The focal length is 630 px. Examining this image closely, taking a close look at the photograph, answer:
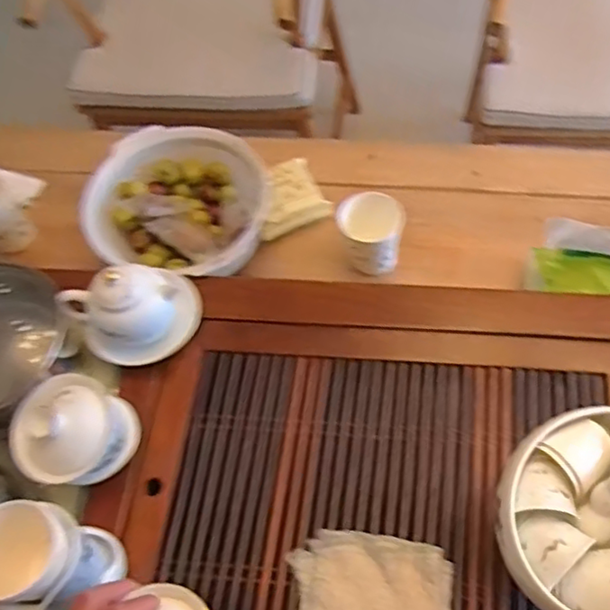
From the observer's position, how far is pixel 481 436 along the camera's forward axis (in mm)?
579

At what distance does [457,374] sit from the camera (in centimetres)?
62.1

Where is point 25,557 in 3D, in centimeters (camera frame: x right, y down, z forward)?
(-20.2, 18.7, 47.2)

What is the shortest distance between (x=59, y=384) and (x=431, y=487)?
1.136 ft

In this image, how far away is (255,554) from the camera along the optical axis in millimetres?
560

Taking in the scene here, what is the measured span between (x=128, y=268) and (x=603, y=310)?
481mm

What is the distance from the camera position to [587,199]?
2.701ft

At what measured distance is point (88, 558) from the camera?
1.665 feet

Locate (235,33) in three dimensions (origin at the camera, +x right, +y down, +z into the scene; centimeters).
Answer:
(-12.7, -53.4, 140.9)

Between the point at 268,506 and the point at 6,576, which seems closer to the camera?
the point at 6,576

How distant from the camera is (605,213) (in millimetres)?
817

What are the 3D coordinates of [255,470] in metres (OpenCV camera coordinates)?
(-0.046, 0.161, 0.602)

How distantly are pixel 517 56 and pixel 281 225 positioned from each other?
31.67 inches

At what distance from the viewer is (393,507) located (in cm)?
56.0

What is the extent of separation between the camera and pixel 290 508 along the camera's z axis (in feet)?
1.893

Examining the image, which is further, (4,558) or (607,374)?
(607,374)

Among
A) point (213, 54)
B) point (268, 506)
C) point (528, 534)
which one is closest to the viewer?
point (528, 534)

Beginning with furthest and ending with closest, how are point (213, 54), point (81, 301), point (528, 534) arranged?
1. point (213, 54)
2. point (81, 301)
3. point (528, 534)

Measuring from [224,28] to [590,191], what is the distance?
0.887 m

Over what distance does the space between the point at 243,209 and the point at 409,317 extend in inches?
8.55

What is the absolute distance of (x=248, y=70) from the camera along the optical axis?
4.629ft

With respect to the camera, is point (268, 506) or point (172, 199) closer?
point (268, 506)

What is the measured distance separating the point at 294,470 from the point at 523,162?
1.761 ft
